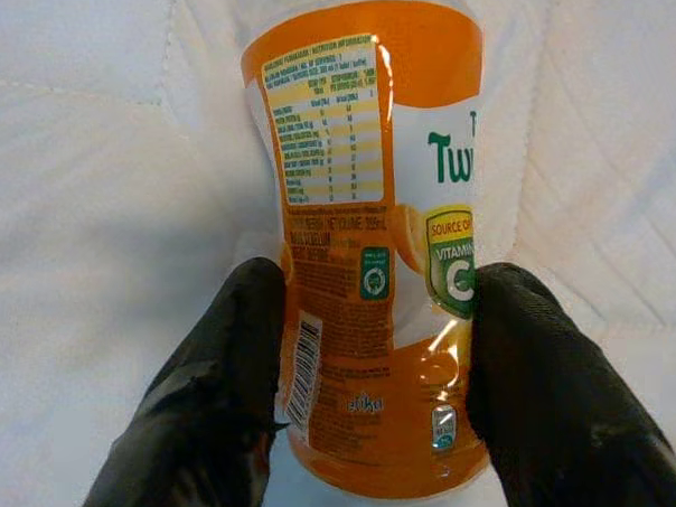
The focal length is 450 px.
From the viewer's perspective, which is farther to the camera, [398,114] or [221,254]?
[221,254]

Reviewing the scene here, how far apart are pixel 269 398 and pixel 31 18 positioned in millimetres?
99

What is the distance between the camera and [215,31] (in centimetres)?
10.4

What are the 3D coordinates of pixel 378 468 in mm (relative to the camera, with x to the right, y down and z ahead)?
(8, 41, 87)

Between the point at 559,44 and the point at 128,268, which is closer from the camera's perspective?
the point at 128,268

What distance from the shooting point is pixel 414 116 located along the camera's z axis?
80 millimetres

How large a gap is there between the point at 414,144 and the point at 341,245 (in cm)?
2.2

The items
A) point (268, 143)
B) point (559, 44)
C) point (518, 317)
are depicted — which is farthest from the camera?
point (559, 44)

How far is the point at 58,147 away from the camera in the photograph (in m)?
0.102

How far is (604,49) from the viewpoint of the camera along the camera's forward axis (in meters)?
0.131

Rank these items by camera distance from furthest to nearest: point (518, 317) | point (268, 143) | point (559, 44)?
point (559, 44)
point (268, 143)
point (518, 317)

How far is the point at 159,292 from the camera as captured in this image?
106 millimetres

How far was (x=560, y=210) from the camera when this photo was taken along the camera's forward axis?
0.420 ft

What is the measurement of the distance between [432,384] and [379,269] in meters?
0.023

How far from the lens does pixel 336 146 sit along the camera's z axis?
0.083m

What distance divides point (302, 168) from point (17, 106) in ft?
0.220

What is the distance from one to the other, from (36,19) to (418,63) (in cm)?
8.6

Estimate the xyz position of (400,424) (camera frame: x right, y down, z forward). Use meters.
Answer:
(0.012, 0.032, 0.086)

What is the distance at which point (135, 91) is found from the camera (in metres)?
0.104

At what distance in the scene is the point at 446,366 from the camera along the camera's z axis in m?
0.085

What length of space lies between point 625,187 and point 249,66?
109mm

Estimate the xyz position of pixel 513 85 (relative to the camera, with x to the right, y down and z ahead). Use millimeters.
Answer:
(48, -46, 125)
